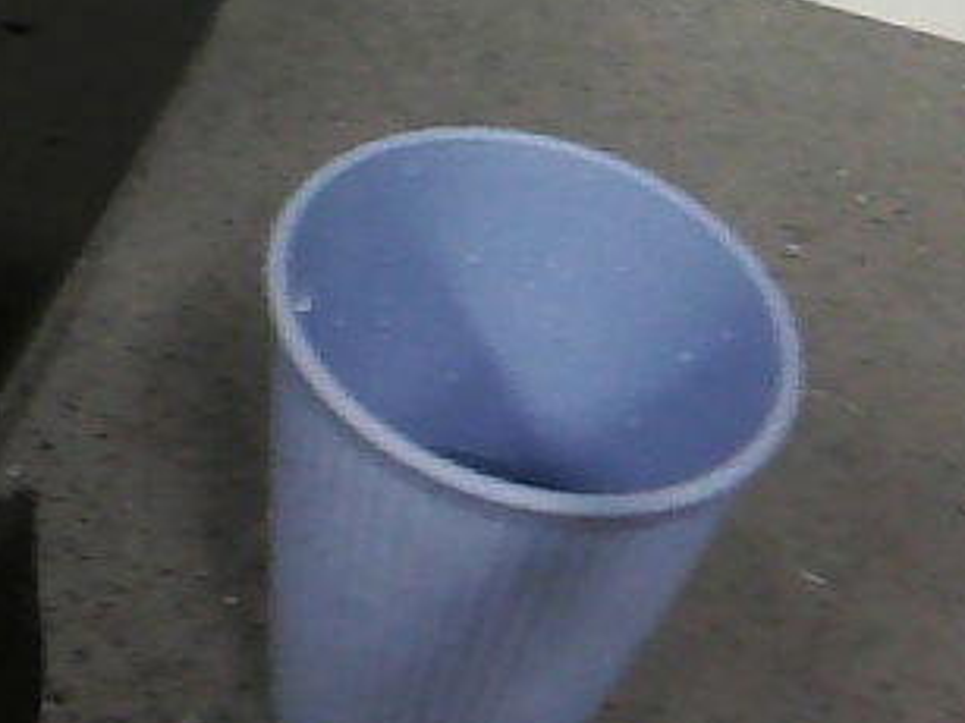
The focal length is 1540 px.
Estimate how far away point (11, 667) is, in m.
0.128
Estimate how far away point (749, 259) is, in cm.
26.3
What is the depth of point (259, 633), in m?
0.312
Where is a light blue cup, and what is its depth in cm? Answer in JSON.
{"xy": [539, 359], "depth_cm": 29.3}
